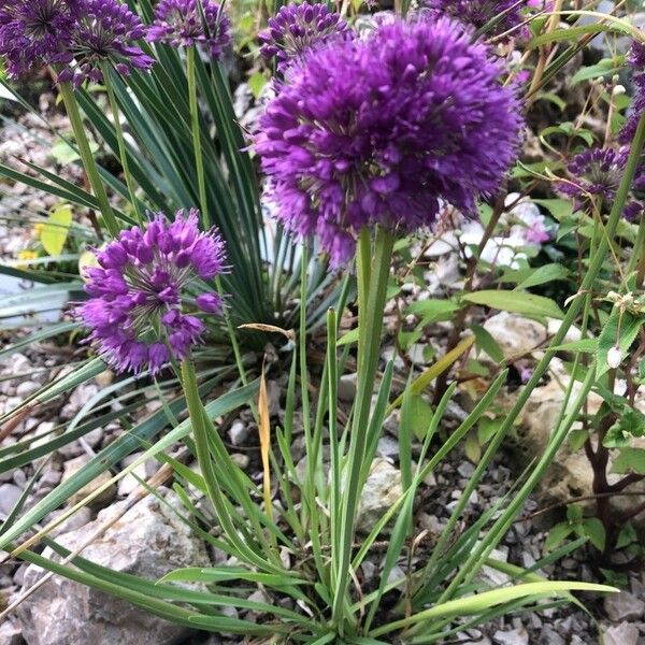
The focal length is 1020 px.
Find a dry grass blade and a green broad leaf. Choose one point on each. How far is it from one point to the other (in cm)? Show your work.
Dry grass blade: pixel (264, 441), depth ≈ 41.7 cm
Green broad leaf: pixel (492, 600), depth ≈ 33.5 cm
Offset in the image plane ≈ 9.0 cm
Depth offset = 41.7 − 33.5 = 8.2 cm
Total distance = √(offset in the image plane² + depth offset²) = √(9.0² + 8.2²) = 12.2 cm
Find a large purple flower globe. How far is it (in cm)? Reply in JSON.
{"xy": [386, 132], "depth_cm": 25.2}
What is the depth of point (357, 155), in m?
0.255
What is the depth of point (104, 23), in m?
0.351
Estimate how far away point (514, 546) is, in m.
0.454
